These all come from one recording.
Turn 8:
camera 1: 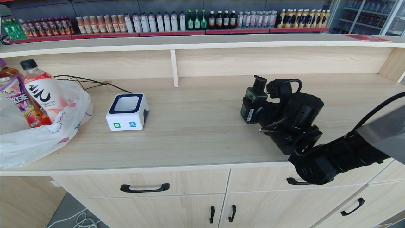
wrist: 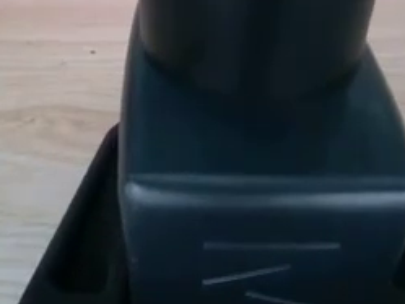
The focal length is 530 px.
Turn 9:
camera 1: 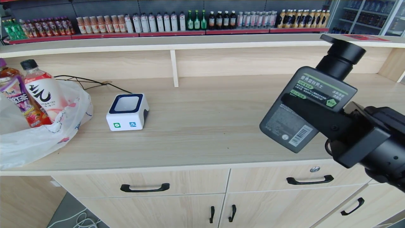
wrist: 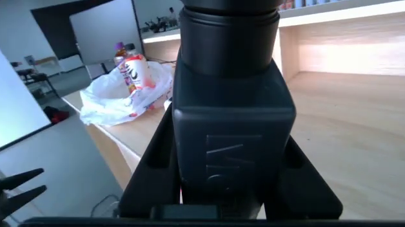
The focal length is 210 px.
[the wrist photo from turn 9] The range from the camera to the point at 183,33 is 0.067 m.
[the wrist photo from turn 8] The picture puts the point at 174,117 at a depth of 0.067 m.
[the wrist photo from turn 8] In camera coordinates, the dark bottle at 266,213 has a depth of 0.062 m.
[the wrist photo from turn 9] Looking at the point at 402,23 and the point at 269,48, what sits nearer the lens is the point at 269,48.
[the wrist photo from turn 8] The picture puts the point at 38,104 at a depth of 0.242 m.
